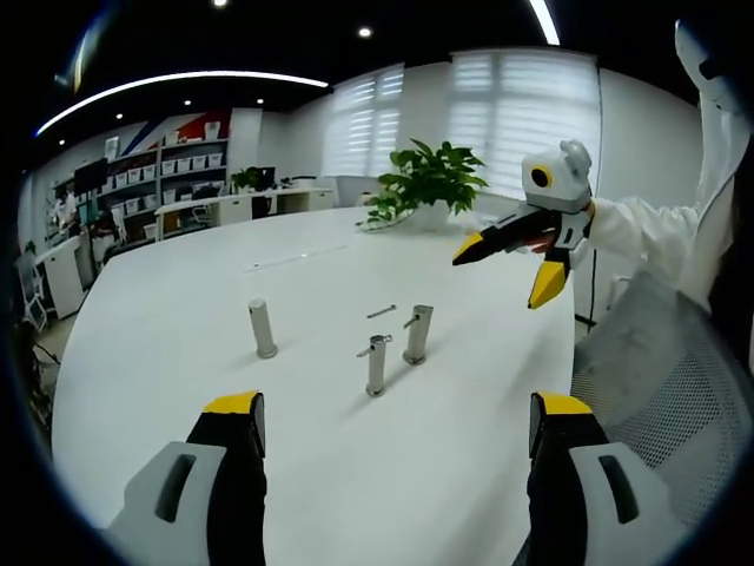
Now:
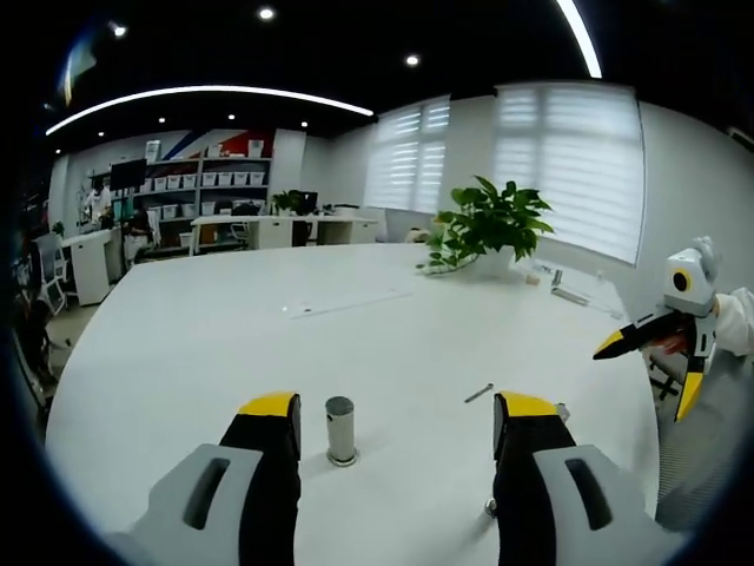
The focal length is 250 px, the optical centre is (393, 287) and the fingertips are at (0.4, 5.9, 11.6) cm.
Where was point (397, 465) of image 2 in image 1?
[304, 357]
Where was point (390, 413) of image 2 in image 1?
[307, 326]
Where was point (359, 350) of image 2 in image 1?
[293, 289]
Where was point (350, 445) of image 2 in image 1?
[270, 340]
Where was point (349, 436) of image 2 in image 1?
[266, 330]
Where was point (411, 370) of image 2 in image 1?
[330, 299]
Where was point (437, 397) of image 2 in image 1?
[345, 315]
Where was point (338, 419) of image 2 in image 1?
[256, 311]
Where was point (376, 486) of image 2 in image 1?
[287, 370]
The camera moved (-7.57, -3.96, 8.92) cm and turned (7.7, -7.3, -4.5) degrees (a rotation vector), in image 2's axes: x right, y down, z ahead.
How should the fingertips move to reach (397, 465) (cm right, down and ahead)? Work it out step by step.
In image 1: (304, 357)
Lens distortion: too large to triangulate
Depth by eye ≈ 16.8 cm
Right of the camera ≈ 0.4 cm
Down from the camera ≈ 14.6 cm
Offset = (right, down, depth) - fingertips = (0.4, 14.6, 16.8) - (0.4, 5.9, 11.6) = (0.0, 8.7, 5.2) cm
Is that point where the fingertips would close? no
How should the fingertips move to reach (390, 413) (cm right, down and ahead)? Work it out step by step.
In image 1: (307, 326)
Lens distortion: too large to triangulate
Depth by eye ≈ 22.7 cm
Right of the camera ≈ -0.3 cm
Down from the camera ≈ 12.5 cm
Offset = (right, down, depth) - fingertips = (-0.3, 12.5, 22.7) - (0.4, 5.9, 11.6) = (-0.7, 6.6, 11.1) cm
Is that point where the fingertips would close? no
